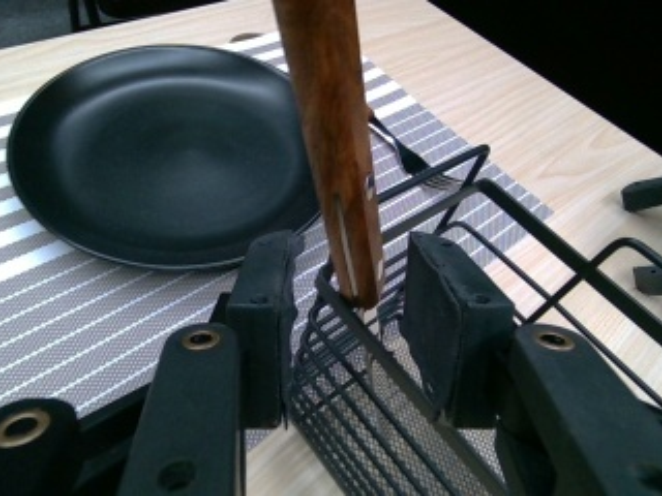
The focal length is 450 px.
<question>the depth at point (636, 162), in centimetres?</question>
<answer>41.4 cm</answer>
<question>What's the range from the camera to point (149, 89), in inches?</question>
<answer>12.9 in</answer>
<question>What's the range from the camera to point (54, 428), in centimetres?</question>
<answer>5.4 cm</answer>
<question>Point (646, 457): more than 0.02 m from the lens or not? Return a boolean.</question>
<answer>True</answer>
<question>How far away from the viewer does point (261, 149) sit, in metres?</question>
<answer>0.319 m</answer>
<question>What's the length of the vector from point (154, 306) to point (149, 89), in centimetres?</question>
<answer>17.6 cm</answer>
